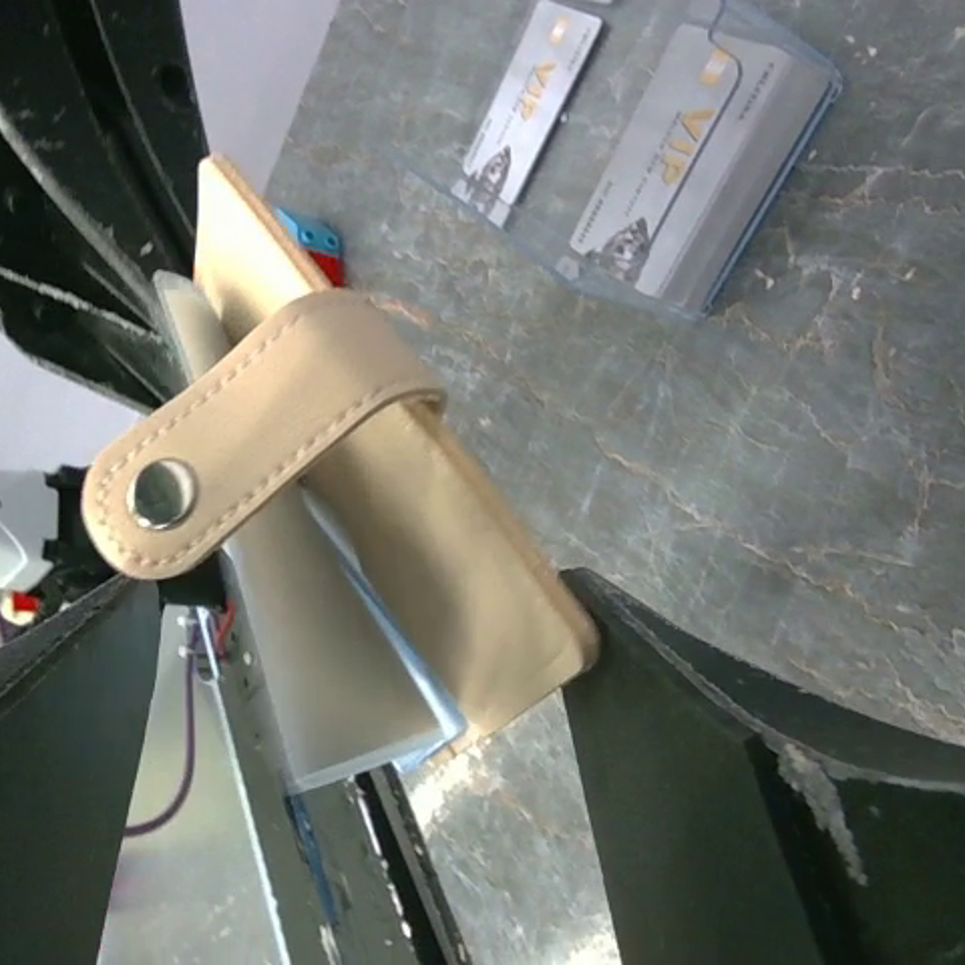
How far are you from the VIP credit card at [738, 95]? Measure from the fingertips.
23 centimetres
